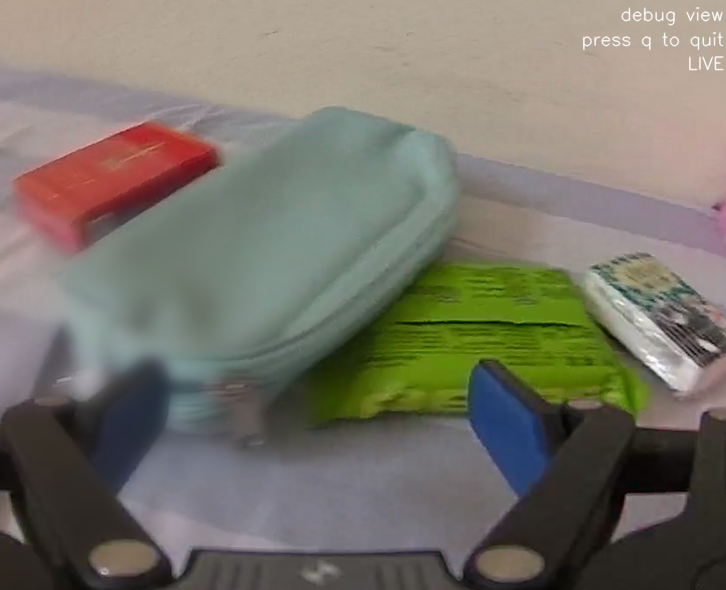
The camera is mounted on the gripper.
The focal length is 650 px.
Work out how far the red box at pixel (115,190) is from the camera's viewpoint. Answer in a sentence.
The depth at the red box at pixel (115,190) is 27.5 cm.
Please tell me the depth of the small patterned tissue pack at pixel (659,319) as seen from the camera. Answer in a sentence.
The small patterned tissue pack at pixel (659,319) lies at roughly 27.3 cm from the camera.
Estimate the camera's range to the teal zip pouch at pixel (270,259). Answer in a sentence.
The teal zip pouch at pixel (270,259) is at a depth of 25.1 cm.
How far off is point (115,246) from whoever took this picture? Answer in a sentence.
Relative to the camera, point (115,246) sits at a depth of 22.6 cm.
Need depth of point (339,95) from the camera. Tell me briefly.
Looking through the camera, point (339,95) is about 42.3 cm away.
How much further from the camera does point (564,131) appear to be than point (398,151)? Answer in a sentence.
Measured from the camera, point (564,131) sits behind point (398,151) by 8.7 cm.
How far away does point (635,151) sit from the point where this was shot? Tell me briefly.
The camera sees point (635,151) at a depth of 42.6 cm.
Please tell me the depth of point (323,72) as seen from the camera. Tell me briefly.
Measured from the camera, point (323,72) is 41.4 cm away.
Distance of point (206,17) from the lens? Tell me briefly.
The range from the camera to point (206,17) is 39.3 cm.
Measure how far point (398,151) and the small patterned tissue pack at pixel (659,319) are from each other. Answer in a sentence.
Between point (398,151) and the small patterned tissue pack at pixel (659,319), the distance is 15.8 cm.
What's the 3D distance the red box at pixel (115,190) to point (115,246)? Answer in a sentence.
From the red box at pixel (115,190) to point (115,246) it is 6.1 cm.
